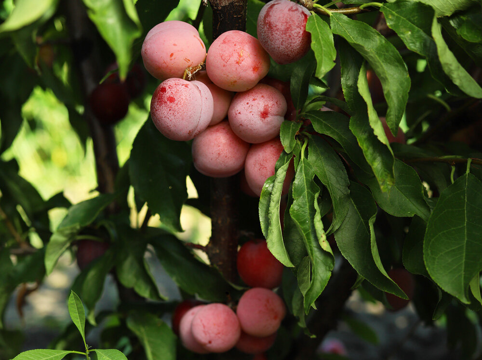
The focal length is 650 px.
which is deeper the narrow pointed leaf at (x=379, y=62) or the point at (x=6, y=267) The point at (x=6, y=267)
Give me the depth of the green leaf at (x=311, y=229). 17.2 inches
For this image, determine the depth of the point at (x=475, y=138). 25.4 inches
If I drew a straight line from the point at (x=288, y=22) to the green leaf at (x=311, y=229), how long would it be? 5.4 inches
Distance of the unripe plum at (x=236, y=61) from the lens? 17.5 inches
Report the depth value at the point at (x=288, y=22). 16.7 inches
Please report the distance between the lens and the point at (x=197, y=119). 17.8 inches
